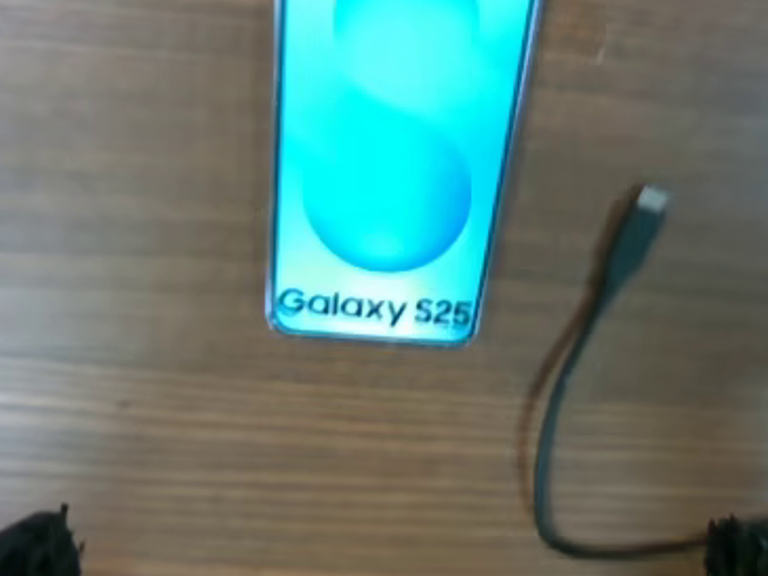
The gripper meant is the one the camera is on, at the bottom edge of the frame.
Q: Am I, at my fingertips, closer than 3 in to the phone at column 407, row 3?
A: No.
